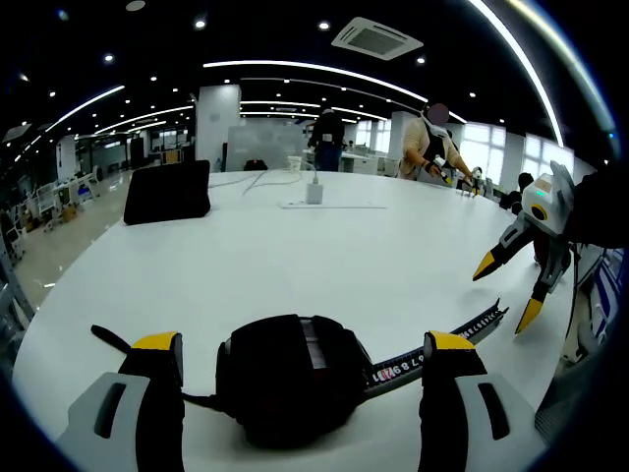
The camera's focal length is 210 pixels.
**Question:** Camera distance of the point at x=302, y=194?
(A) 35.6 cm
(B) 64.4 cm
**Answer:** (B) 64.4 cm

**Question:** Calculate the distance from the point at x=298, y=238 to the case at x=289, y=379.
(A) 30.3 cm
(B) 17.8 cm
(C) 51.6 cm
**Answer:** (A) 30.3 cm

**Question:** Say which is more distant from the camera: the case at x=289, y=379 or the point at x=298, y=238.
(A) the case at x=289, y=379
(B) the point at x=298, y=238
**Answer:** (B) the point at x=298, y=238

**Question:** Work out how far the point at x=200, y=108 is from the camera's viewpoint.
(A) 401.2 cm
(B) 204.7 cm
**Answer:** (A) 401.2 cm

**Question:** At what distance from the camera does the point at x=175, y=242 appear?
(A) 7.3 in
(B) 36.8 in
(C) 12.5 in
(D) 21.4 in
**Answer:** (C) 12.5 in

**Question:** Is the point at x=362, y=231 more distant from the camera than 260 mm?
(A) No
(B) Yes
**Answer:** (B) Yes

